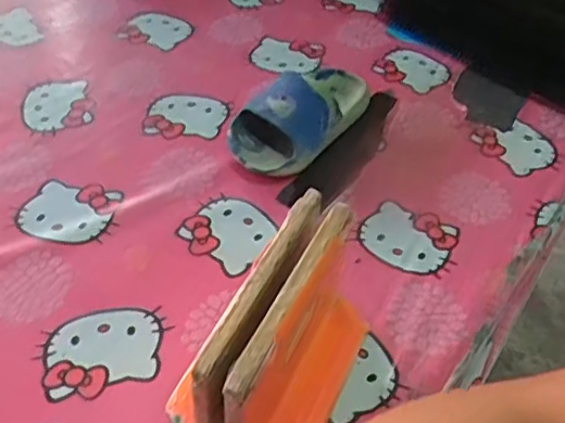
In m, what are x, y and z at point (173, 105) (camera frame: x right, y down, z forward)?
(-0.113, -0.110, 0.681)

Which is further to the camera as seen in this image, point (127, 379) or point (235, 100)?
point (235, 100)

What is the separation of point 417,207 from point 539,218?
0.358 feet

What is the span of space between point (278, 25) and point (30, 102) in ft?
1.024

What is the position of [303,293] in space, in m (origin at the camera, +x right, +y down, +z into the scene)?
(0.013, 0.049, 0.391)

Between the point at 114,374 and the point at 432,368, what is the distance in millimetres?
229

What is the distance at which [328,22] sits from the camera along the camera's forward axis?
832mm

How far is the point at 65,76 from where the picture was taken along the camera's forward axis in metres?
0.722

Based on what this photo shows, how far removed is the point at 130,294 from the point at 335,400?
180mm

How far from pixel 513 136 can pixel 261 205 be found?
28.2 centimetres

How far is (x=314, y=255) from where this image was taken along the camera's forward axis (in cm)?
40.4

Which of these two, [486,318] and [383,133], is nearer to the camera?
[486,318]

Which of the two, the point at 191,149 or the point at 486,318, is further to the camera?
the point at 191,149

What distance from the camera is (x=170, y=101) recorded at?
27.11 inches

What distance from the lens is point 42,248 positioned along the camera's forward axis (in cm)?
54.1

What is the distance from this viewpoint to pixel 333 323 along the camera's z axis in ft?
1.622

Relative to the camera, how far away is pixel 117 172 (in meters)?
0.612

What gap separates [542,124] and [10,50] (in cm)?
59.0

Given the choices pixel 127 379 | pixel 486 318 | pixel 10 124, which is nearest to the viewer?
pixel 127 379

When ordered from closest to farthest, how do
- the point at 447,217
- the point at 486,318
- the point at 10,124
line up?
the point at 486,318
the point at 447,217
the point at 10,124

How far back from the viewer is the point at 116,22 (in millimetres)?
806

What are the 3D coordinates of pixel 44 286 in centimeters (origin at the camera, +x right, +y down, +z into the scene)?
(-18.7, 5.9, 51.5)

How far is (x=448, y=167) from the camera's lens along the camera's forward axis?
24.93 inches
